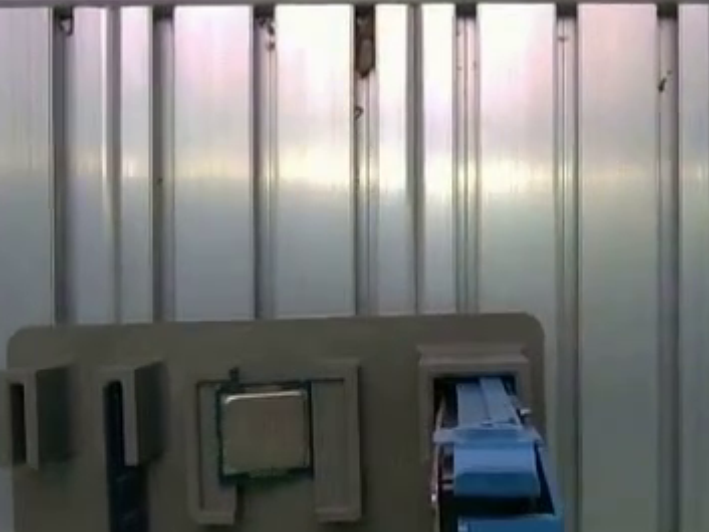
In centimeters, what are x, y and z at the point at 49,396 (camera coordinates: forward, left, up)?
(30.7, 11.2, -4.8)

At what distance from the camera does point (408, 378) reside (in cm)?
30.6

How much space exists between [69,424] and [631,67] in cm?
26.0

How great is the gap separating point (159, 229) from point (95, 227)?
25mm

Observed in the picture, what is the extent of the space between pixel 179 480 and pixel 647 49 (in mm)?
249

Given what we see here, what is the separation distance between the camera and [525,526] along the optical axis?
151 millimetres

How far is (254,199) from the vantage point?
0.323 meters

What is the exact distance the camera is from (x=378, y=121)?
0.319 m

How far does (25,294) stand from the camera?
0.334 meters

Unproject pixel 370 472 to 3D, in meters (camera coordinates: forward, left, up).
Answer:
(0.306, -0.007, -0.079)

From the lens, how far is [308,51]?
0.321m

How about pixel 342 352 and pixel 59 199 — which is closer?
pixel 342 352

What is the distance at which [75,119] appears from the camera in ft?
1.092

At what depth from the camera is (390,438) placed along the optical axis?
1.002 feet

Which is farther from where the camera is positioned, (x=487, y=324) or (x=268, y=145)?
(x=268, y=145)

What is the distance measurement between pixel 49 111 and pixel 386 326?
0.159 m

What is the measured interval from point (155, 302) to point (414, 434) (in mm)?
115

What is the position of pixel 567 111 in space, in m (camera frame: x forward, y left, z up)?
(0.310, -0.084, 0.061)

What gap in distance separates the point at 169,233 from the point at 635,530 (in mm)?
221

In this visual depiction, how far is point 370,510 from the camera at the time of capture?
306 millimetres
